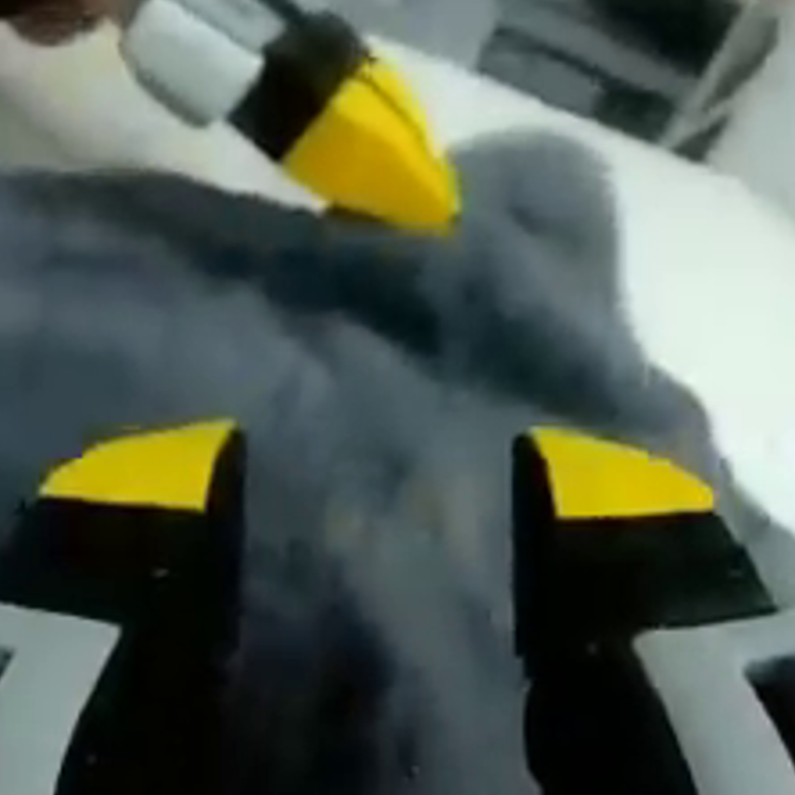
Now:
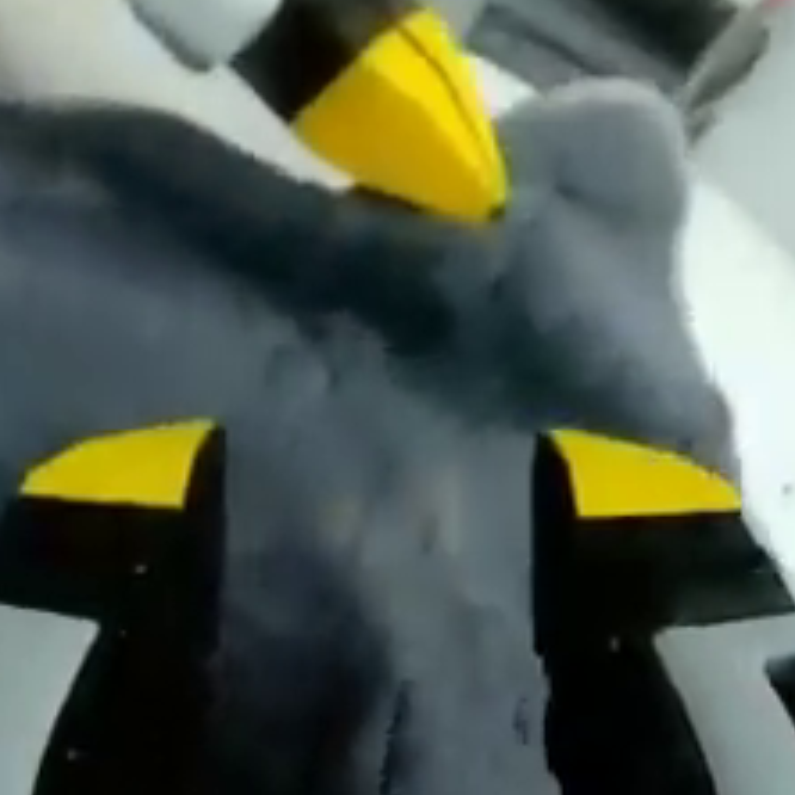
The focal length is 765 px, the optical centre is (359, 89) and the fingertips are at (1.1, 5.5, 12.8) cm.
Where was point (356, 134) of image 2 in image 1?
[334, 169]
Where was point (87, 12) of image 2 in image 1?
[93, 81]
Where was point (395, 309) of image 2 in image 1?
[389, 316]
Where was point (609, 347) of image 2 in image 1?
[569, 352]
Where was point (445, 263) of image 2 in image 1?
[424, 272]
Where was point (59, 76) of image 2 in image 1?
[67, 137]
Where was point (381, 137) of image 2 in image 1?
[356, 170]
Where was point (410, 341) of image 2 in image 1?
[407, 351]
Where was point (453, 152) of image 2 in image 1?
[418, 179]
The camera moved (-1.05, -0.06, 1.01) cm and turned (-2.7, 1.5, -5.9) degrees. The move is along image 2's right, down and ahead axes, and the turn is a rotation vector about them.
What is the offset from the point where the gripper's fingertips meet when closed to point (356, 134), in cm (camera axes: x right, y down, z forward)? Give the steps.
Same point in image 1: (334, 169)
Lens distortion: small
With the camera's turn undone = (334, 169) rotated by (2.7, -1.5, 5.9) degrees = (308, 129)
Parallax in x = 308 - 356 = -48 px
Pixels from centre = 308 - 359 = -51 px
Depth = (focal length * move right - pixels from centre * move ahead) / parallax = (765 * (-1.05) - (-51) * 1.01) / (-48) = (-803.25 - (-51.51)) / (-48) = -751.74 / (-48) = 15.7 cm
Right of the camera = (x - centre x) * depth / focal length = (356 - 359) * 15.7 / 765 = -0.1 cm
Down from the camera = (y - centre y) * depth / focal length = (134 - 89) * 15.7 / 765 = 0.9 cm
Offset = (right, down, depth) - fingertips = (-0.1, 0.9, 15.7) - (1.1, 5.5, 12.8) = (-1.2, -4.6, 2.9) cm
Between the fingers? no
